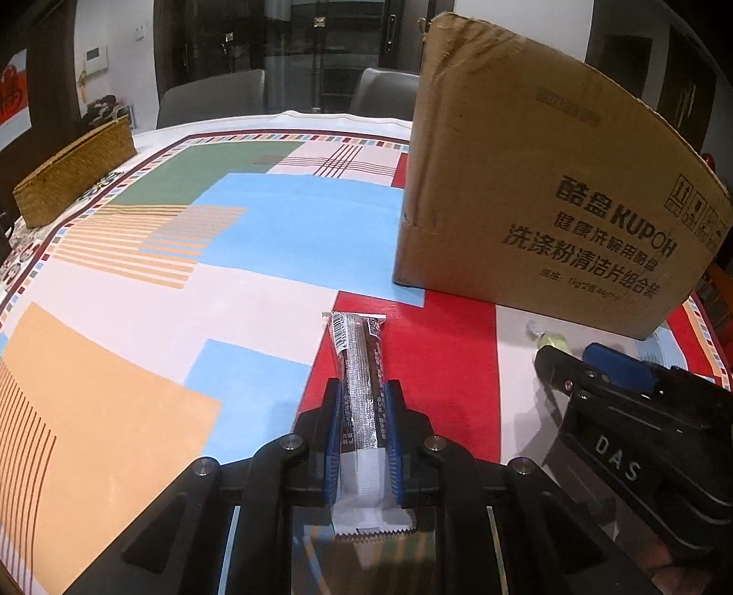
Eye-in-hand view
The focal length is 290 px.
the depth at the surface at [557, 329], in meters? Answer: 0.163 m from the camera.
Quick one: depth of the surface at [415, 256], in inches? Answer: Around 6.1 in.
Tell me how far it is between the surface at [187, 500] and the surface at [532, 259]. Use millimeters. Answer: About 176 mm, straight-line.
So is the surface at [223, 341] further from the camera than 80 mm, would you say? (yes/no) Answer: Yes
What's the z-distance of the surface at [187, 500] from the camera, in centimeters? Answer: About 4.7 cm.
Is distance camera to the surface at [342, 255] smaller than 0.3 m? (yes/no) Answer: Yes
